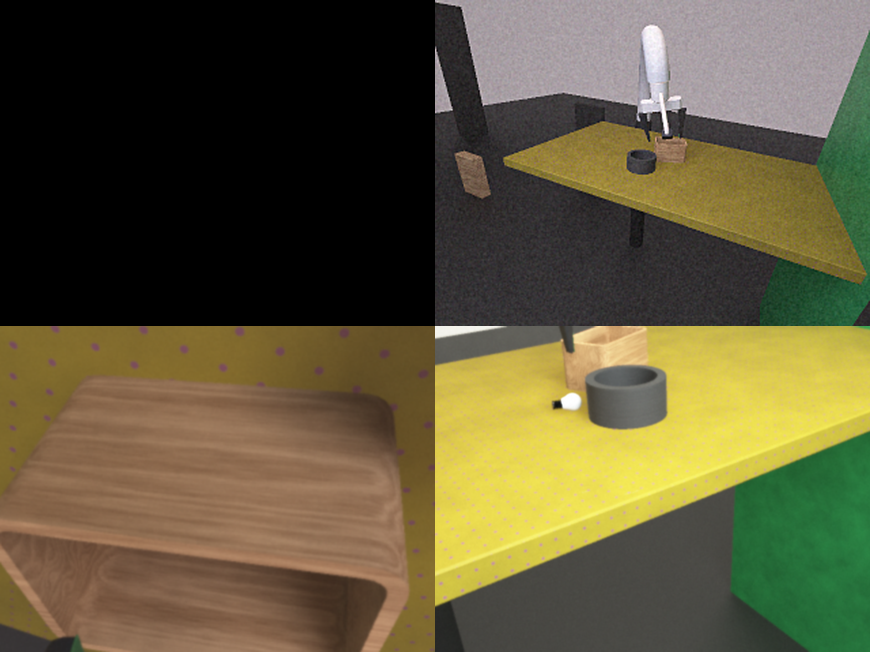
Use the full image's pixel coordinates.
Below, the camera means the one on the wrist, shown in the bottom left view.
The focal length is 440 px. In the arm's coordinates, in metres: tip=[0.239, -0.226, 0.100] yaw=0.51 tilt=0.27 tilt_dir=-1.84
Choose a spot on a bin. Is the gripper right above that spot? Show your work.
Bin: pixel (213, 503)
Going straight down, the gripper lands at: (283, 480)
Offset right in the picture ≈ -0.017 m
Offset up in the picture ≈ 0.038 m (as if seen from straight overhead; perspective puts the point's pixel below the landing spot)
Picture right, in the arm's axes = (cos(yaw), sin(yaw)) = (cos(0.51), sin(0.51)) = (0.873, 0.488)
Picture up, in the arm's axes = (-sin(yaw), cos(yaw)) = (-0.488, 0.873)
Move = offset right × picture right + offset up × picture up = -0.017 × (0.873, 0.488) + 0.038 × (-0.488, 0.873) = (-0.033, 0.025) m
Goal = tip + move = (0.239, -0.226) + (-0.033, 0.025) = (0.206, -0.201) m
Length of the move = √((-0.033)² + 0.025²) = 0.041 m
Lined up (within 0.02 m)? 0.041 ≥ 0.02, so no
